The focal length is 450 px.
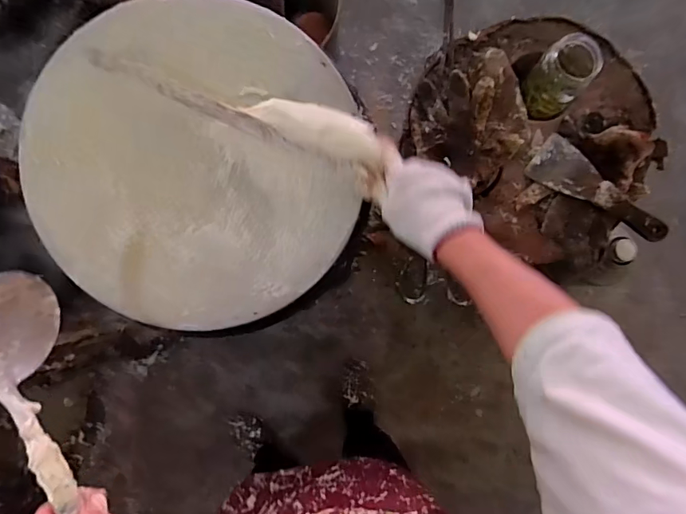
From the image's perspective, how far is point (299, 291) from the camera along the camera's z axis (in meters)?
0.542

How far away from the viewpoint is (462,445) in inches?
50.22

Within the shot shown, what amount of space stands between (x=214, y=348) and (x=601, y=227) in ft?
3.458

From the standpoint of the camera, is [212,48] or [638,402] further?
[212,48]

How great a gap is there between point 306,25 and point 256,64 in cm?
68.9

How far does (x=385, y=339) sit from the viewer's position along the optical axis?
137.7 centimetres

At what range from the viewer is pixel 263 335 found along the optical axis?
4.308ft

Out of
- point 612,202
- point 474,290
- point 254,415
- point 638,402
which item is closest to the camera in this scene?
point 638,402

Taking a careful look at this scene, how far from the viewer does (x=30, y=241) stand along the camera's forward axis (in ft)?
1.683

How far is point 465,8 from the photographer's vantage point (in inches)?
58.25

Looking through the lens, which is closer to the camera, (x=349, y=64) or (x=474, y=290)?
(x=474, y=290)

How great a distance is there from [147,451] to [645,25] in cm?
195.2

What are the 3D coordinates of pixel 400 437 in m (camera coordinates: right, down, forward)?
(0.177, 0.559, 1.355)

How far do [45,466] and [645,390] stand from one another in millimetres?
445

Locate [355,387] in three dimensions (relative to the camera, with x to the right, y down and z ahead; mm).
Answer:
(36, 375, 1263)

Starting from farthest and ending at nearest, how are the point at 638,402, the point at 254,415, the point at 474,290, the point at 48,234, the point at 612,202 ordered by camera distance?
1. the point at 254,415
2. the point at 612,202
3. the point at 48,234
4. the point at 474,290
5. the point at 638,402

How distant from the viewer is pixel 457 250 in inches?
17.43

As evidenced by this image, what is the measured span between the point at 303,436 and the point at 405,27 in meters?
1.337

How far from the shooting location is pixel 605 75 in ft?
2.260

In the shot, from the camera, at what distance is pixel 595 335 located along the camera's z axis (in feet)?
1.116

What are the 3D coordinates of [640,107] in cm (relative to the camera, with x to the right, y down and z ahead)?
(44.6, -22.4, 66.9)

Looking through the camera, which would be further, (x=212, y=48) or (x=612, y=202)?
(x=612, y=202)

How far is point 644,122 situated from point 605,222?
0.161 metres
